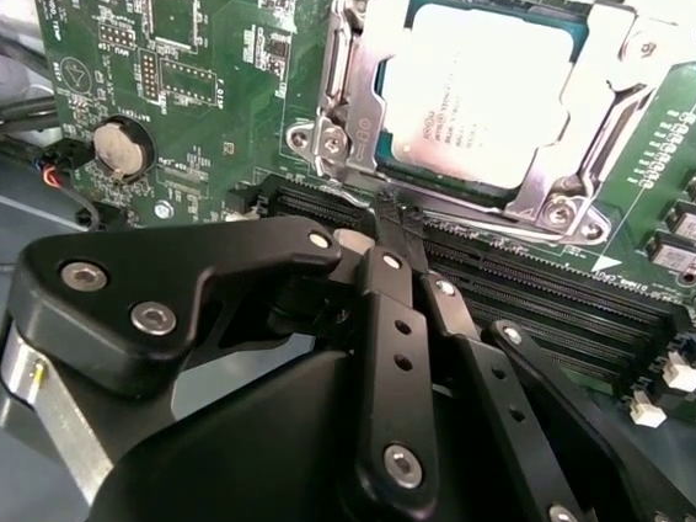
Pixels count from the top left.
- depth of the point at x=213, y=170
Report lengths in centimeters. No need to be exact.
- 17 cm
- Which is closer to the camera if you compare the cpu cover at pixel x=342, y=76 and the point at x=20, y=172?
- the cpu cover at pixel x=342, y=76
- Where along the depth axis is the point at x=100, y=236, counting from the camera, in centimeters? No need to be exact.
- 8 cm
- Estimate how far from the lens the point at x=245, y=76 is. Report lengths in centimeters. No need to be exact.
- 15 cm
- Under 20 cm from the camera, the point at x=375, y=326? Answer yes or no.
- yes
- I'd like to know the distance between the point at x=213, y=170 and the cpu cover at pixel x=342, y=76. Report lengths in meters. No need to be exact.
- 0.06 m
